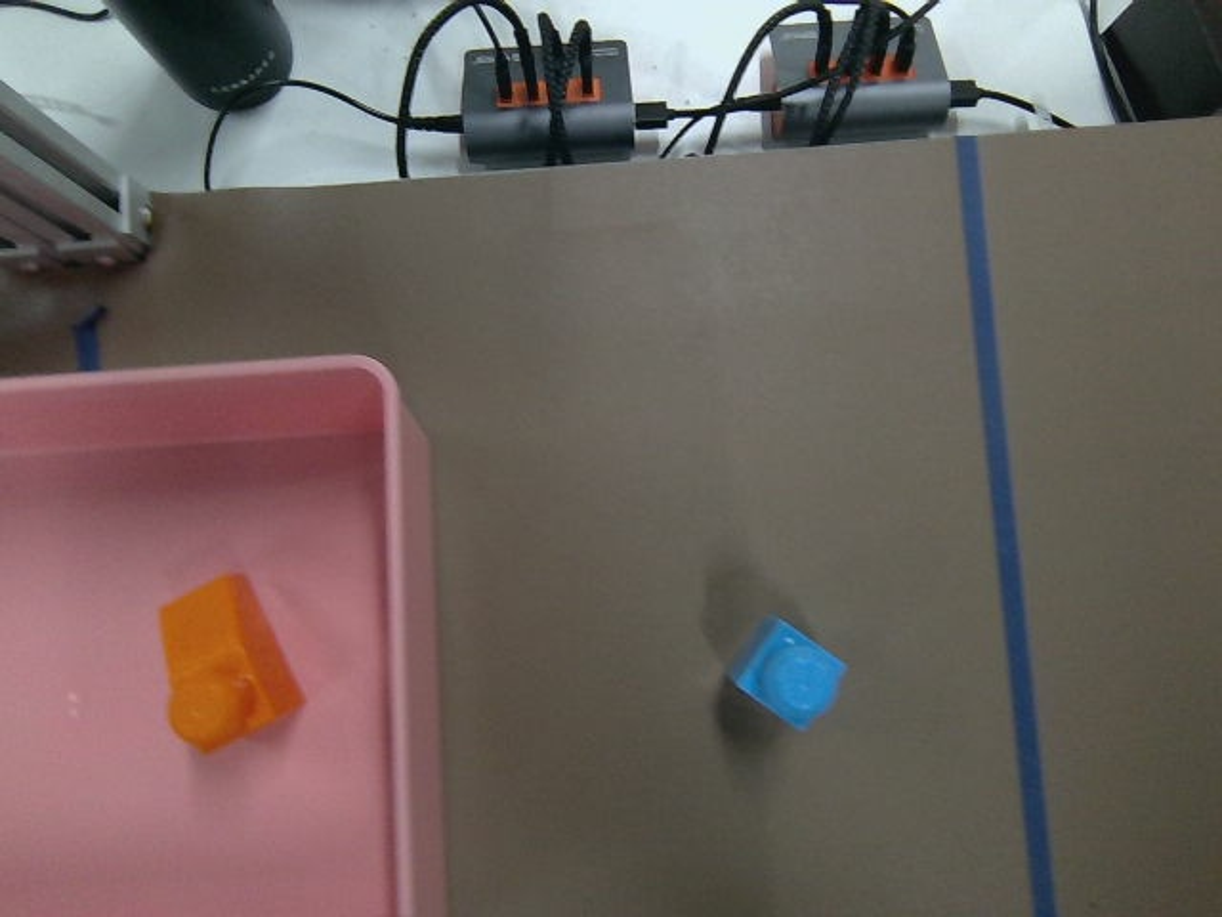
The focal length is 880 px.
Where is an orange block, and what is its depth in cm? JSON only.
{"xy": [231, 677], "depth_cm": 32.7}
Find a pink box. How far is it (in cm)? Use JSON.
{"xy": [149, 482], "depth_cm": 38.7}
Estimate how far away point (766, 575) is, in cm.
38.7
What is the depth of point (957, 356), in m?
0.398
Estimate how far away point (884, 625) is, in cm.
38.5
